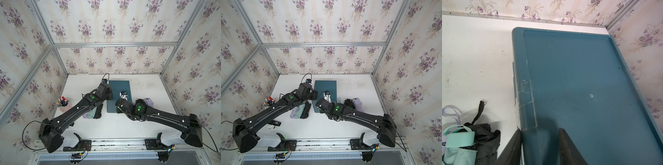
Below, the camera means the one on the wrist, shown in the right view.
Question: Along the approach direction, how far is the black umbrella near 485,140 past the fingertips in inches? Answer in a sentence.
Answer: The approach-axis offset between the TCP and the black umbrella near 485,140 is 2.9 inches.

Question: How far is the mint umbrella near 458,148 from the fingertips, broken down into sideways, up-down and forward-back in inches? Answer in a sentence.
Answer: The three-part move needed to put the fingertips on the mint umbrella near 458,148 is 6.6 inches to the left, 4.4 inches down and 1.9 inches forward.

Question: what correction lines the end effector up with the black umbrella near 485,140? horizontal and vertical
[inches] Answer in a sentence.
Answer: The alignment correction needed for the black umbrella near 485,140 in the gripper's frame is 5.1 inches to the left and 4.9 inches down.

